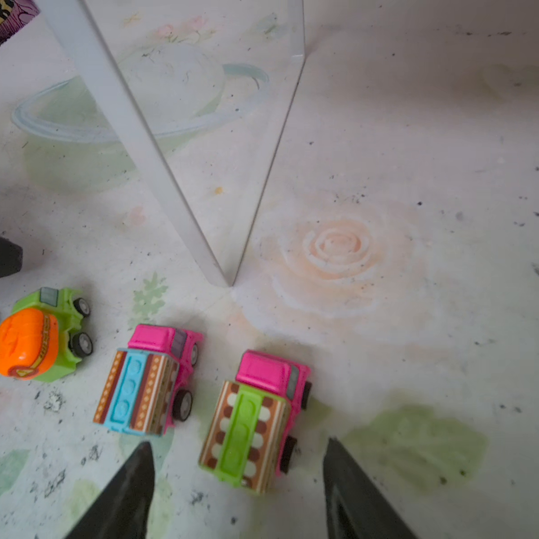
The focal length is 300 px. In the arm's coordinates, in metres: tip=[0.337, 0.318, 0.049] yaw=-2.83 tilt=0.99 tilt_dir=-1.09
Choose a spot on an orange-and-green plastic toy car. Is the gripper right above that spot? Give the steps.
Orange-and-green plastic toy car: at (41, 339)
Spot straight below the gripper: (240, 457)
Offset right in the image ≈ -0.096 m
Offset up in the image ≈ 0.047 m
Image right, in the arm's axes = (cos(yaw), sin(yaw)) = (cos(-2.83), sin(-2.83)) = (-0.952, -0.307)
Image up, in the arm's axes = (-sin(yaw), cos(yaw)) = (0.307, -0.952)
Move = offset right * image right + offset up * image up = -0.096 * (-0.952, -0.307) + 0.047 * (0.307, -0.952) = (0.106, -0.015) m
Goal = tip + move = (0.337, 0.318) + (0.106, -0.015) = (0.443, 0.303) m
Length of the move = sqrt(0.106^2 + (-0.015)^2) = 0.107 m
Lined up (within 0.02 m)? 0.107 >= 0.02, so no
